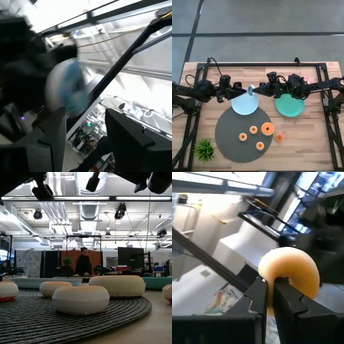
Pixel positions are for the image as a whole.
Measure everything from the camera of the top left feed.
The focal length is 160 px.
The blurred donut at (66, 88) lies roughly 1.0 inches from the fingertips.
